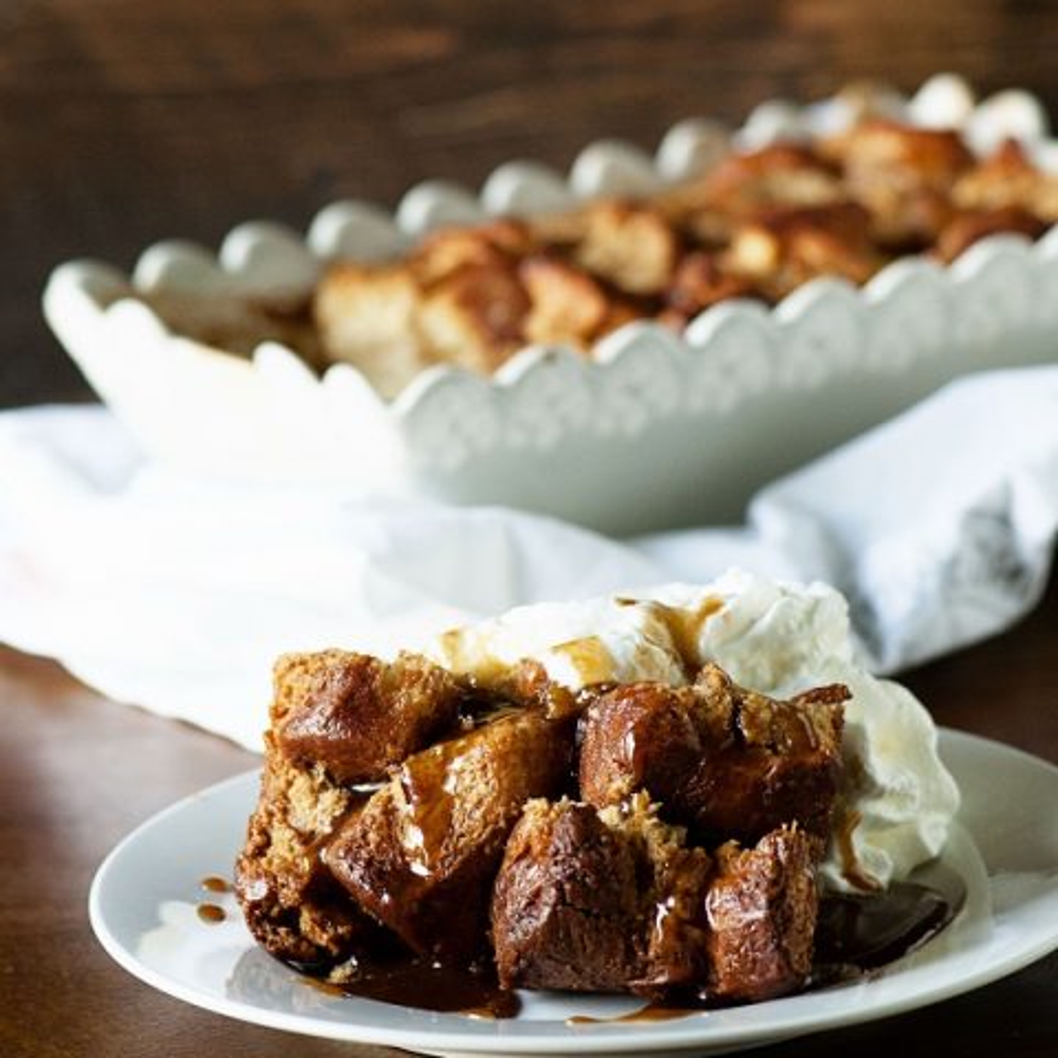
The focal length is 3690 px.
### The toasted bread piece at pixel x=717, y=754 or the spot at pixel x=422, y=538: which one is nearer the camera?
toasted bread piece at pixel x=717, y=754

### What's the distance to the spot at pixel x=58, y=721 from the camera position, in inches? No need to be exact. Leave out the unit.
34

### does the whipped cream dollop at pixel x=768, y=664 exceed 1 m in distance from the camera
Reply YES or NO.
NO

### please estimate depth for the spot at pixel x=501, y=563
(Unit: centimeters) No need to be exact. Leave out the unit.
86

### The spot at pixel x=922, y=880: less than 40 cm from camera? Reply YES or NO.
NO

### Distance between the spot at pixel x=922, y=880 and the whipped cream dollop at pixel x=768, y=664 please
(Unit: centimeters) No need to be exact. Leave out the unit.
5

